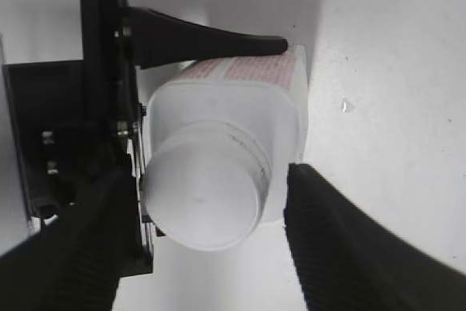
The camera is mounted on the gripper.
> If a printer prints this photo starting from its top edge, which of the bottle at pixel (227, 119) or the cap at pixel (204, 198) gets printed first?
The bottle
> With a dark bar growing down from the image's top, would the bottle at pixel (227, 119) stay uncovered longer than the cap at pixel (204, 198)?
No
